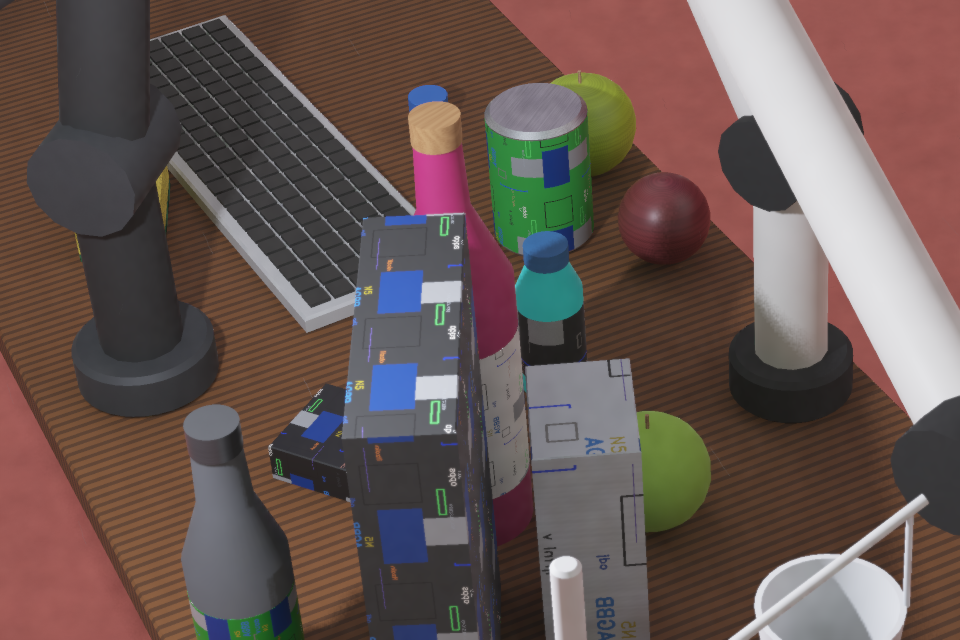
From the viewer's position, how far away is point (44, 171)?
1574mm

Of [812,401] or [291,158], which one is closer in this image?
[812,401]

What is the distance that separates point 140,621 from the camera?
95.91 inches

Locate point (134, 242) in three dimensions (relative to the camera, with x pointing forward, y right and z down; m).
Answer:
(1.617, -0.228, -0.051)

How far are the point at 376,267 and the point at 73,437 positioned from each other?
43.4 cm

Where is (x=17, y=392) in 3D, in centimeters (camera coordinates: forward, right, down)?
(274.9, -51.9, 8.1)

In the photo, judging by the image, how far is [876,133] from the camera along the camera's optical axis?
3.037 m

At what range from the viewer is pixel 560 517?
4.516ft

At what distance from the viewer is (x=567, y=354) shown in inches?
64.46

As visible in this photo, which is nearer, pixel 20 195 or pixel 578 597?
pixel 578 597

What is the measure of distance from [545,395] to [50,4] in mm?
925

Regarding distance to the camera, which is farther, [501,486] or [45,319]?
[45,319]

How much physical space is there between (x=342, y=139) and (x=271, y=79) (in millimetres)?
111

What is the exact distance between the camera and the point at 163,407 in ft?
5.490

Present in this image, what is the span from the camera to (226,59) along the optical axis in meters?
2.023

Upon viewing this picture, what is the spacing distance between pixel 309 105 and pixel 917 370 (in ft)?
2.684

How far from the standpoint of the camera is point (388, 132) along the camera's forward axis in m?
1.947
